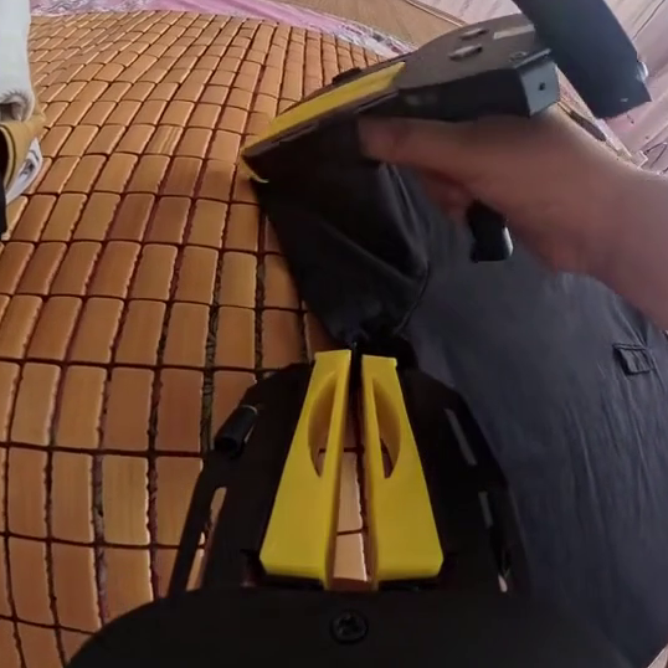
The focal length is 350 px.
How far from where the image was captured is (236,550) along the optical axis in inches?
2.36

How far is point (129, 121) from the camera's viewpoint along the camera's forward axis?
0.818 ft

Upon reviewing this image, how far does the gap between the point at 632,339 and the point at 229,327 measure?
474 mm

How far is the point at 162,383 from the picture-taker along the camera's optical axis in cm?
16.7

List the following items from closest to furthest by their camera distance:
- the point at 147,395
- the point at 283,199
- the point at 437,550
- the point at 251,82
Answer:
the point at 437,550
the point at 147,395
the point at 283,199
the point at 251,82

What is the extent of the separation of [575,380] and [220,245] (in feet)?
1.040

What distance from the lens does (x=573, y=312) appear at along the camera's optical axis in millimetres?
320

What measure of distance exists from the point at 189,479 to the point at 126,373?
0.063 m

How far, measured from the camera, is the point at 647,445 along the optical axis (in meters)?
0.274

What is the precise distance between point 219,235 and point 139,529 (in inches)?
7.06

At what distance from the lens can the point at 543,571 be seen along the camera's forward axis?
7.00 inches

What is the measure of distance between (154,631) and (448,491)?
0.065 meters

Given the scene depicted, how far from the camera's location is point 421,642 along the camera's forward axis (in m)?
0.040

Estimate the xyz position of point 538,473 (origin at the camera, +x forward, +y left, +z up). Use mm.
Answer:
(212, -146, -101)

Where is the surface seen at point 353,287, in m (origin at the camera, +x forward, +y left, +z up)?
(0.227, -0.012, 0.030)

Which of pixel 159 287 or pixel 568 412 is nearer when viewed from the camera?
pixel 159 287

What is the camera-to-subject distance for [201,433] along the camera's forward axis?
6.36 inches

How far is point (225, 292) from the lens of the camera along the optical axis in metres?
0.206

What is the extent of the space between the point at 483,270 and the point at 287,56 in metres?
0.391

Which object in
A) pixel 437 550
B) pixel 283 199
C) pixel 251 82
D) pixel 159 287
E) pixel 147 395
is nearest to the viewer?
pixel 437 550

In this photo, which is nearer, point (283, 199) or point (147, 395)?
point (147, 395)

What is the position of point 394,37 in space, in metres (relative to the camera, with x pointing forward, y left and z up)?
(0.631, -0.121, 0.686)

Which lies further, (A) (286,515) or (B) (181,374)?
(B) (181,374)
